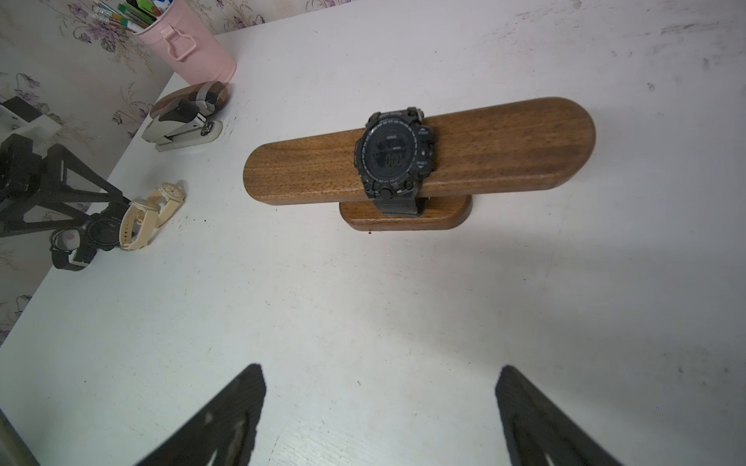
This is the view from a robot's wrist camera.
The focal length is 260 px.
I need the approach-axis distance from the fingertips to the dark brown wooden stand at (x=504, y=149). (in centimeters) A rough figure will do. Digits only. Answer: 10
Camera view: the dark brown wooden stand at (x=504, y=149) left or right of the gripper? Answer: right
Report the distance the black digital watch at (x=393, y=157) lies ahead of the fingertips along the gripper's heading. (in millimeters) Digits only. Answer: 109
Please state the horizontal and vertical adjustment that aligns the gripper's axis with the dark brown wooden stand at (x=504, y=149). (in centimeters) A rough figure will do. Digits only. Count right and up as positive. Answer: 8, 6
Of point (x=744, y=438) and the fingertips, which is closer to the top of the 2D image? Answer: the fingertips
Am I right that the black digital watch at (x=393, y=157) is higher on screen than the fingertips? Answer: yes
